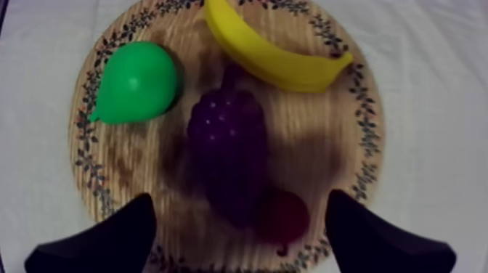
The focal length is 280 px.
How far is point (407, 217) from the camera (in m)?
0.271
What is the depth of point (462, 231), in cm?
28.0
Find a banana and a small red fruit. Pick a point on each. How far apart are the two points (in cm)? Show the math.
Banana: at (276, 54), depth ≈ 22.4 cm
Small red fruit: at (283, 216), depth ≈ 21.5 cm
Gap in the image plane ≈ 13.0 cm
Depth gap = 22.4 - 21.5 = 0.9 cm
Distance = √(gap in the image plane² + depth gap²) = √(13.0² + 0.9²) = 13.0 cm
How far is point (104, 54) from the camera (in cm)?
23.2
